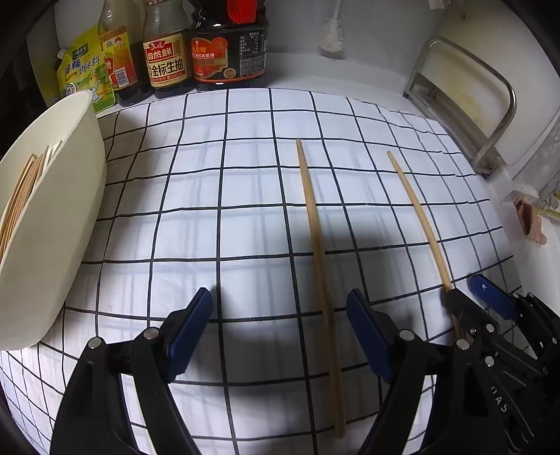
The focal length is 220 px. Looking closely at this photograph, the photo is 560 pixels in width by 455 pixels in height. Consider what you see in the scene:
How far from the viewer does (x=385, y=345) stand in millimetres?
66

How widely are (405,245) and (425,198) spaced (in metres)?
0.07

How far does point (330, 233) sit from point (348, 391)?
0.354 ft

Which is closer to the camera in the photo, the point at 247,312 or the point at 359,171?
the point at 247,312

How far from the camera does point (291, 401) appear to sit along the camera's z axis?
97mm

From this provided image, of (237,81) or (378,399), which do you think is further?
(237,81)

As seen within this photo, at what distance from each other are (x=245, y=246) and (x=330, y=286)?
2.41 inches

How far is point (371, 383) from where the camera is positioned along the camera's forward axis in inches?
4.07

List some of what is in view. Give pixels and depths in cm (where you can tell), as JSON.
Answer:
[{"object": "white bowl", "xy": [53, 224]}, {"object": "checked cloth", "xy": [217, 210], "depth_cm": 14.9}, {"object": "bottles", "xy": [196, 53]}]

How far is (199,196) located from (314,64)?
30.6 cm

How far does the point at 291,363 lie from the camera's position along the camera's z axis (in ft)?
0.36

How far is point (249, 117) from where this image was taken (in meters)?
0.20

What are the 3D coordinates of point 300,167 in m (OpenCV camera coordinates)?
(0.018, -0.057, 0.174)

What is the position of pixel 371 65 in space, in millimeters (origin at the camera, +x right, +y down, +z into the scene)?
(168, -309, 273)

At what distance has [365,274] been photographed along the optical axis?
0.14m

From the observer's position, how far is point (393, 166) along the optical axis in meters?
0.19

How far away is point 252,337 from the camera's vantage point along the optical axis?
0.11 m

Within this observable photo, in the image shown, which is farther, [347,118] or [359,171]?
[347,118]
